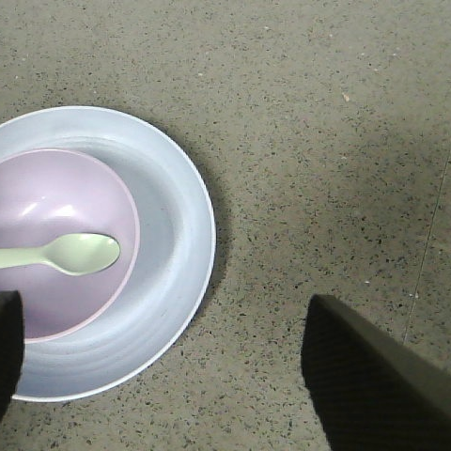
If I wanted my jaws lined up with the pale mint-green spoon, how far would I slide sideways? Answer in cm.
6.3 centimeters to the left
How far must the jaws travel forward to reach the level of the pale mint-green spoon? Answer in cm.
about 20.3 centimeters
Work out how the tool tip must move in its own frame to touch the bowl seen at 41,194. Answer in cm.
9.5 centimeters to the left, 4.7 centimeters down, 24.0 centimeters forward
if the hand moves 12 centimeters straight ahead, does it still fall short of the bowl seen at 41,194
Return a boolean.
true
